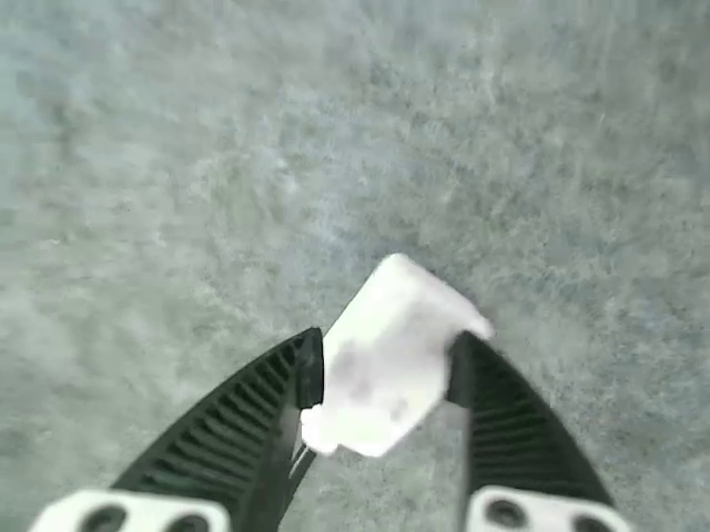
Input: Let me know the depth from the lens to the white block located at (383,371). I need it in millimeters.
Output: 139 millimeters
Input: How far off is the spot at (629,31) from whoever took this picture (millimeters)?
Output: 128 millimeters
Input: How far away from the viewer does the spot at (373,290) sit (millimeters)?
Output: 141 millimeters
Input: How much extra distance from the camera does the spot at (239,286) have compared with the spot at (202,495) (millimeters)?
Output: 69 millimeters
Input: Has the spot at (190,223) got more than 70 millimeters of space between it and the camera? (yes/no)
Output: yes
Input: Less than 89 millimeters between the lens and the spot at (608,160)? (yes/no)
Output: no
